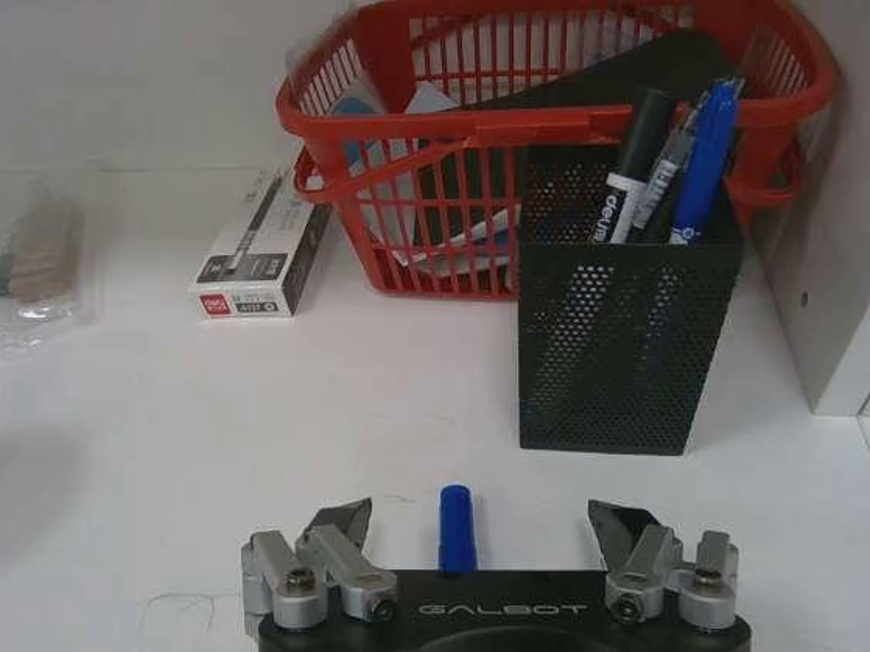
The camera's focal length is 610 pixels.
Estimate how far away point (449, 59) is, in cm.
40.3
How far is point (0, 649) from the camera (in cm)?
23.4
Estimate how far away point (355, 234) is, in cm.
32.5
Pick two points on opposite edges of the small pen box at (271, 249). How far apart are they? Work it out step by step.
Actual size ≈ 6.2 cm
Edges: (223, 231), (311, 265)
Size in the image = √((311 − 223)² + (265 − 231)²) = 94 px
